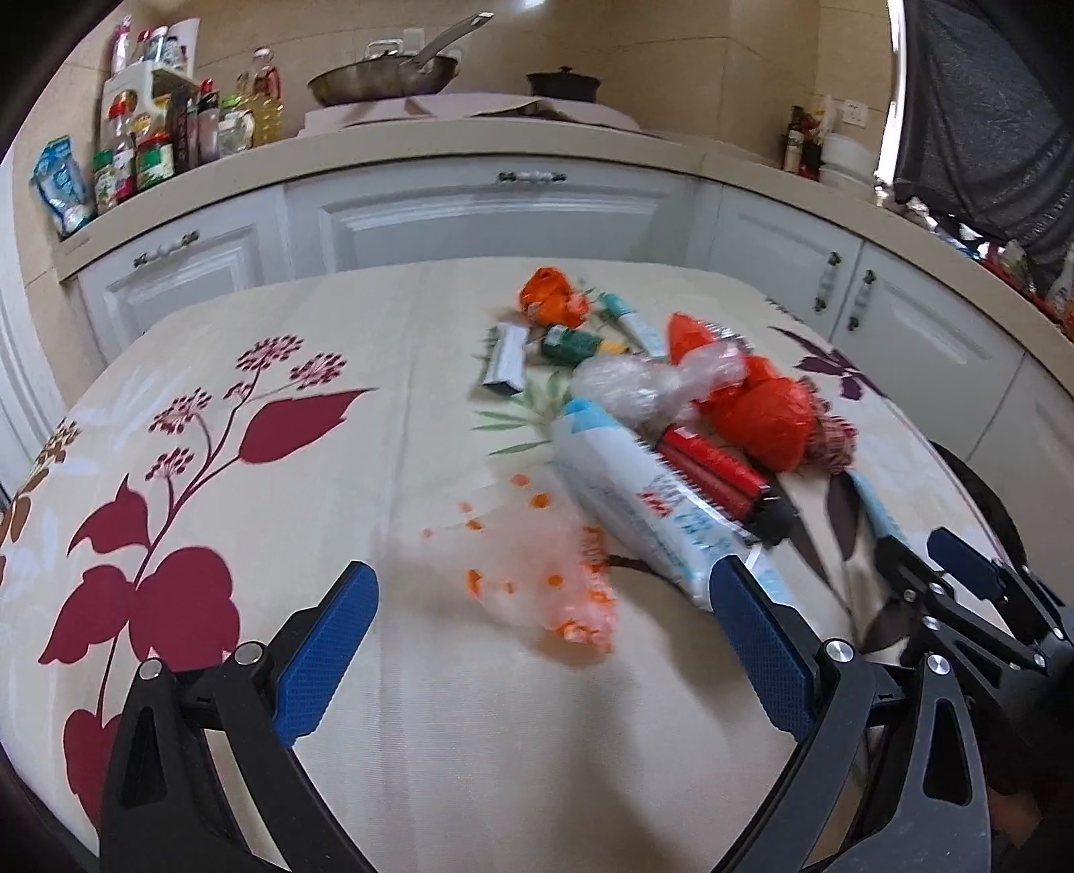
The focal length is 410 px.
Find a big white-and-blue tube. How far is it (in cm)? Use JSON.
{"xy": [644, 511], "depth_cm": 14.1}
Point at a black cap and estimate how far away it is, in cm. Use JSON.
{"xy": [771, 520], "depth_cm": 14.9}
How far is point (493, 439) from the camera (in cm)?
19.6
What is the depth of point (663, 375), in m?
0.175
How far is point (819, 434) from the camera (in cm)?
18.2
